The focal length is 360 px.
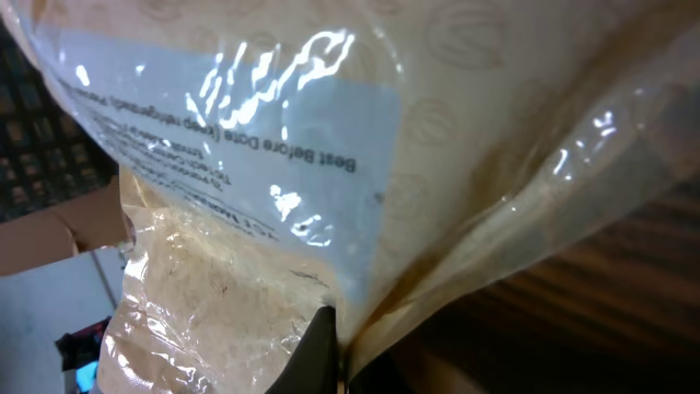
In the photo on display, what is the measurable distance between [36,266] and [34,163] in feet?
1.300

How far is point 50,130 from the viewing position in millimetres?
400

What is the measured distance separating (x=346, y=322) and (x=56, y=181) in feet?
1.559

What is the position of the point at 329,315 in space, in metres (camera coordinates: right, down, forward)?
(-0.004, 0.029, 0.085)

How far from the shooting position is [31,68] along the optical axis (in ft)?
1.249

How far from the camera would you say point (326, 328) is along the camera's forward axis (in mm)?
78

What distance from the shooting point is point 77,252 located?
0.709 m

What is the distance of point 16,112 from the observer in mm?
378

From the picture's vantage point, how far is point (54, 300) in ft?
9.458

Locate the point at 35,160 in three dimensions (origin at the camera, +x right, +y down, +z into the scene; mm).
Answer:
(-350, -39, 395)

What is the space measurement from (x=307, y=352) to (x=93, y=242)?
841mm

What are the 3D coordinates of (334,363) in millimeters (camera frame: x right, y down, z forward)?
(-3, 34, 71)

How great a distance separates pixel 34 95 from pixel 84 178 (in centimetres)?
10.3

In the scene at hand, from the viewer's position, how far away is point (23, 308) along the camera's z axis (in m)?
2.755

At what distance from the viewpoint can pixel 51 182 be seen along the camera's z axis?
40.9 centimetres

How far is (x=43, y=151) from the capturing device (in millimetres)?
398

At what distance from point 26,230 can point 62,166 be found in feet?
1.183
